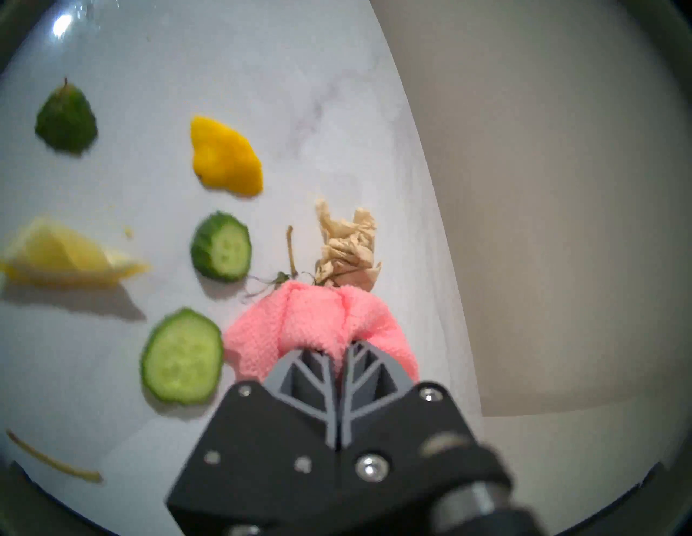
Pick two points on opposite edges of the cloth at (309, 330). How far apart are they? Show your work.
Actual size: about 8.2 cm
Edge pixels: (227, 330), (402, 331)
Apparent size = sqrt((402 - 227)^2 + (331 - 330)^2) = 175 px
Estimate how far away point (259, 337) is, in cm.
10.7
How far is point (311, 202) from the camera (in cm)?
17.1
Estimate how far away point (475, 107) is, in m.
0.698
